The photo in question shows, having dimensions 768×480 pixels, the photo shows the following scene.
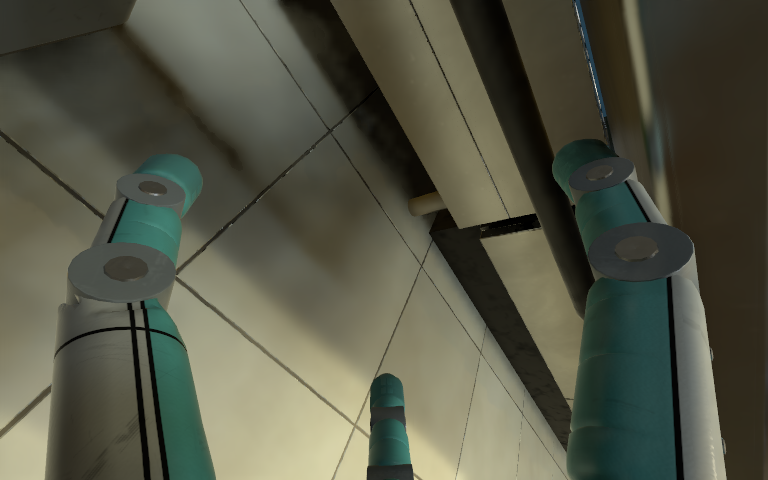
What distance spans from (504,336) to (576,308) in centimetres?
77.2

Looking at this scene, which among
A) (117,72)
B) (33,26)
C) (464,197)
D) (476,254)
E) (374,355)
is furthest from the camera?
(476,254)

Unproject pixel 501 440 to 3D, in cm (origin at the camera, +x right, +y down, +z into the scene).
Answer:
(31.0, 53.0, 83.7)

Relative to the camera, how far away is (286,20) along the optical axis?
50.5cm

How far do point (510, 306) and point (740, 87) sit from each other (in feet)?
2.583

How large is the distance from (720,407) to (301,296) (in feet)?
1.306

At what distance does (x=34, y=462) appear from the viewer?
0.236 m

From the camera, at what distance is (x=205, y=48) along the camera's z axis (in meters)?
0.394

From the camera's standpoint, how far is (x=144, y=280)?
6.6cm

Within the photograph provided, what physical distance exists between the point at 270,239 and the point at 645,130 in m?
0.399

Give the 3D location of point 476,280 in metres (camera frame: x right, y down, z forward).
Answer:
(0.227, 0.100, 0.779)

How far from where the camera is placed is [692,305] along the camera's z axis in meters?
0.055

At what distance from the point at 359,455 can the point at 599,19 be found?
0.546m

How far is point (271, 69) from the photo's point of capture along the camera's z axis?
0.466 m

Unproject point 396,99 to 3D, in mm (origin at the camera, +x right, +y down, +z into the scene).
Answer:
(20, -220, 497)

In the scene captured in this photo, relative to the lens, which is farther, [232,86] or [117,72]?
[232,86]

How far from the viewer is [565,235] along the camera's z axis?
157mm

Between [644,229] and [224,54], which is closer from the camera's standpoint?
[644,229]

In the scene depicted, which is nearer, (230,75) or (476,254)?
(230,75)

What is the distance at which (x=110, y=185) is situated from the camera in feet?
0.979

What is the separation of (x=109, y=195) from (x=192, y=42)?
0.216 meters

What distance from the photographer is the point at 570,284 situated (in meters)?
0.177

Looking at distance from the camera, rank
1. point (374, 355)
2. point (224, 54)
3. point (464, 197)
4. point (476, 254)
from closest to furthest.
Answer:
point (224, 54) → point (374, 355) → point (464, 197) → point (476, 254)
